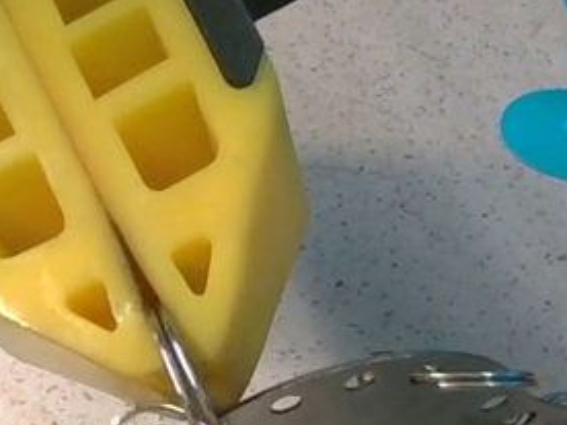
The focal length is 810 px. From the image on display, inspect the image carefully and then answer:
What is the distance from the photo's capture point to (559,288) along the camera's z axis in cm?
38.5

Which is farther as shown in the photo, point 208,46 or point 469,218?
point 469,218

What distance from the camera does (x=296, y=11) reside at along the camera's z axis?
545 mm

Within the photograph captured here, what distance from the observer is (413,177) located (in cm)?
43.4

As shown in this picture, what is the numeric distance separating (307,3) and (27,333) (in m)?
0.490

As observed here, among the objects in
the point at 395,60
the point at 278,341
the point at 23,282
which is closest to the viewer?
the point at 23,282

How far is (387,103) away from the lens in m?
0.477

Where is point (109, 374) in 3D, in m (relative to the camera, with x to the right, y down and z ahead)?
(-0.020, 0.019, 0.091)

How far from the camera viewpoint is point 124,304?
0.090m

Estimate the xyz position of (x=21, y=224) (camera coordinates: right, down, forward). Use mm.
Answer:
(-33, 1, 97)

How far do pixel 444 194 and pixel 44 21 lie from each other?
1.141ft

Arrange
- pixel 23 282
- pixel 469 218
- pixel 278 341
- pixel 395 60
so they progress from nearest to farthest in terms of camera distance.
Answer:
pixel 23 282, pixel 278 341, pixel 469 218, pixel 395 60

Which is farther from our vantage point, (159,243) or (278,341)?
(278,341)

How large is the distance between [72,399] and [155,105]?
0.264m

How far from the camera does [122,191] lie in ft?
0.303

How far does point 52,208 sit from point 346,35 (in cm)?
44.8

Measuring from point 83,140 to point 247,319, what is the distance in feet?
0.094

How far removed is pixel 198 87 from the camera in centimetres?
9.7

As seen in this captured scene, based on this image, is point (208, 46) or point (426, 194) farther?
point (426, 194)

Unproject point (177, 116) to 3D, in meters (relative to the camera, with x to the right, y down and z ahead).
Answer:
(-0.013, -0.012, 0.099)

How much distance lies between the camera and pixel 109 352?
89mm

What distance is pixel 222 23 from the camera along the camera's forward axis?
3.91 inches

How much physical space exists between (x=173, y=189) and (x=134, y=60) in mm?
19
